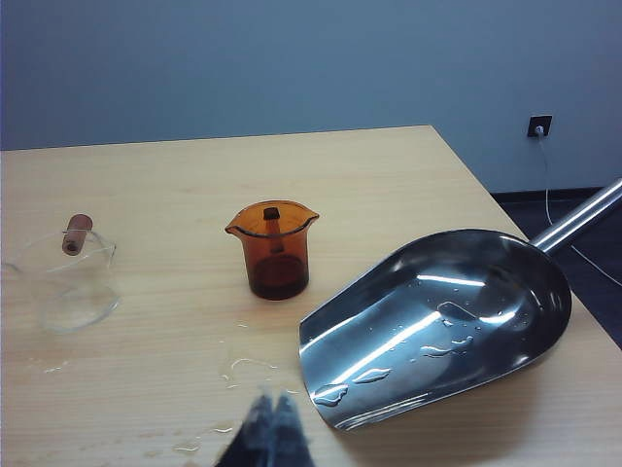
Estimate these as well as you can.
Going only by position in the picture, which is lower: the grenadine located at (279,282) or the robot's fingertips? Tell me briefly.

The robot's fingertips are lower in the picture.

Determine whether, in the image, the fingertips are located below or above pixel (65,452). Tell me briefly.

In the image, the fingertips are above pixel (65,452).

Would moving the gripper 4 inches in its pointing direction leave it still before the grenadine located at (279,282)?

yes

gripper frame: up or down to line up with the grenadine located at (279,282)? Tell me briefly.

Shift down.

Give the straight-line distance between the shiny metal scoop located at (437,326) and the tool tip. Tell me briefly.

About 8.9 inches.

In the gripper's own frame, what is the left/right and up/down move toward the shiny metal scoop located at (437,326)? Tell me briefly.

Shift 3.5 inches to the right and 5.1 inches down.

